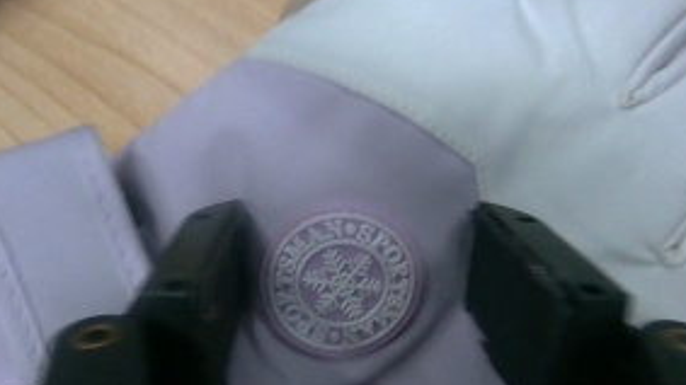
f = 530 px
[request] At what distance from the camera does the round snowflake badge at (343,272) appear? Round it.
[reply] approximately 3 in
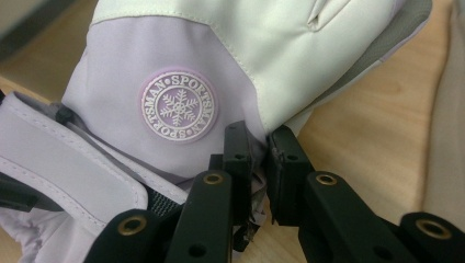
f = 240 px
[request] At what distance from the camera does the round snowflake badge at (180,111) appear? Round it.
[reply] approximately 4 in
